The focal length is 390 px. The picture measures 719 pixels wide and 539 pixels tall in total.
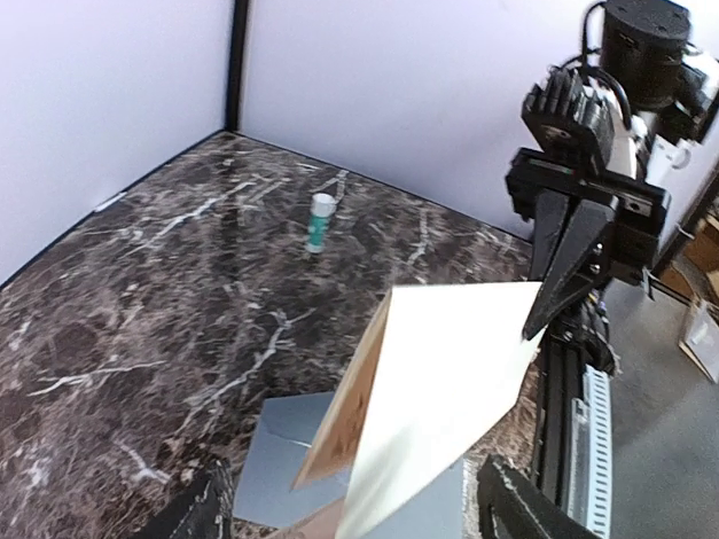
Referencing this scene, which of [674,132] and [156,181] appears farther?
[156,181]

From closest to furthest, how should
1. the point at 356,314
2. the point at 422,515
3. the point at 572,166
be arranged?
the point at 572,166 < the point at 422,515 < the point at 356,314

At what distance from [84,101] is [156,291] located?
31.7 cm

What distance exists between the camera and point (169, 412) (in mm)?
348

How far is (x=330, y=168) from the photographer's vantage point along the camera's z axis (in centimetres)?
76.1

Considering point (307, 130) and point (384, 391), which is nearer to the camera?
point (384, 391)

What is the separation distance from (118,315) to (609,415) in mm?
657

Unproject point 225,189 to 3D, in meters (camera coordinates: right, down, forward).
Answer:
(-0.228, -0.136, 0.636)

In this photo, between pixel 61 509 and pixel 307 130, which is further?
pixel 307 130

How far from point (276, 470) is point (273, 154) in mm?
604

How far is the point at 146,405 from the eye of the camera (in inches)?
13.62

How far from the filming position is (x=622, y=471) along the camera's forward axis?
1.263 feet

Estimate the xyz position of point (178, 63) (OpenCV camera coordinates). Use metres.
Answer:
(-0.331, -0.381, 0.605)

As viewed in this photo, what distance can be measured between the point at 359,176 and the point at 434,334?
2.217ft

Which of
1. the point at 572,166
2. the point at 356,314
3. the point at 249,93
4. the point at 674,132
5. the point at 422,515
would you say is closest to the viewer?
the point at 572,166

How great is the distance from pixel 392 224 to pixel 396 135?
21.9 cm

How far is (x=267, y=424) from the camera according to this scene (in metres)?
0.364

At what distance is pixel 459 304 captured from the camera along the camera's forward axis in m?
0.116

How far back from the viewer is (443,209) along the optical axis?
73.6 cm

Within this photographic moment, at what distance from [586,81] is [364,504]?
7.43 inches

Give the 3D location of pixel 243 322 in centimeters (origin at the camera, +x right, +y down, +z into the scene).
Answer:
(-13.7, 6.3, 45.2)

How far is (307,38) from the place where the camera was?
69.5cm

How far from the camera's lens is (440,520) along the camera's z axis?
0.323m
